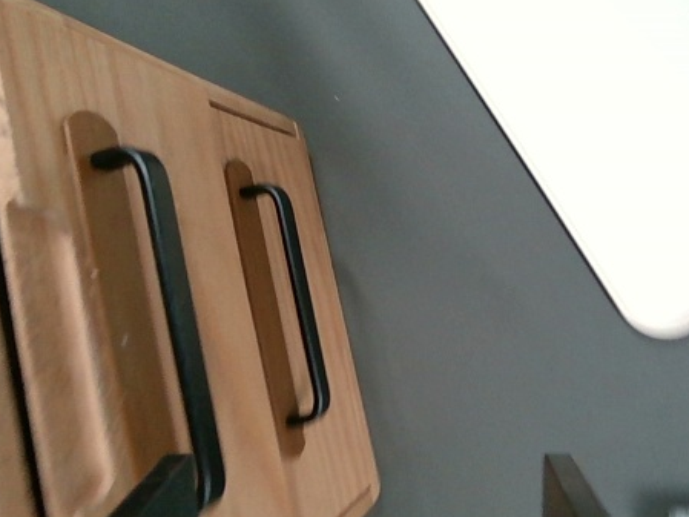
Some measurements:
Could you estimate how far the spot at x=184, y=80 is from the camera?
14.9 inches
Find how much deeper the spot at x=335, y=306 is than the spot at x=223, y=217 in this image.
5.5 inches
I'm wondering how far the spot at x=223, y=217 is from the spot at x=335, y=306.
6.7 inches
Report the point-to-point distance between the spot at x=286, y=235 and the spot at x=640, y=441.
12.2 inches
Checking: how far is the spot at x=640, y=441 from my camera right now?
17.0 inches
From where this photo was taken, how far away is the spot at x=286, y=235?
16.5 inches
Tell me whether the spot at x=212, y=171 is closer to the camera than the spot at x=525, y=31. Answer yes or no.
yes
